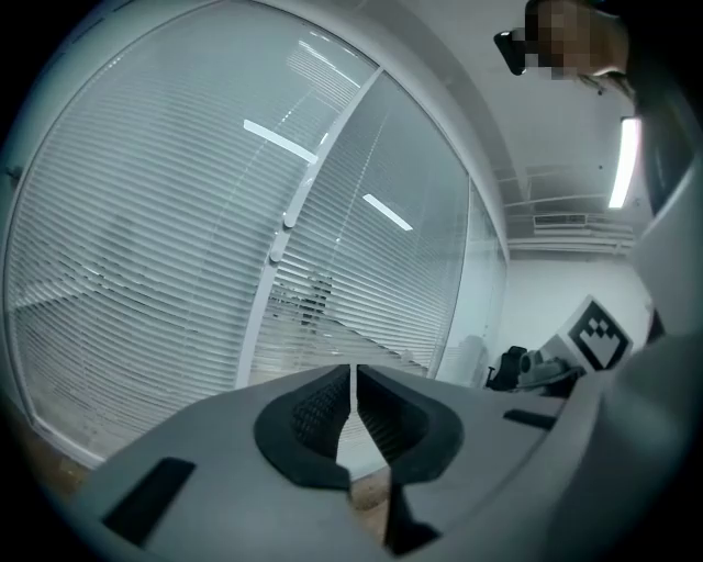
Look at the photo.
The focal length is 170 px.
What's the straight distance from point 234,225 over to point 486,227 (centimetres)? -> They're about 239.6 cm apart.
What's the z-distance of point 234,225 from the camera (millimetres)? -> It's about 399 mm away.
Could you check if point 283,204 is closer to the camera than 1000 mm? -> yes
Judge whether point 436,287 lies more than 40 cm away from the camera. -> yes
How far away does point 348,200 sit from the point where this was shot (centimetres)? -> Close to 59.6 cm.
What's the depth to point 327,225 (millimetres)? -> It's roughly 556 mm from the lens.
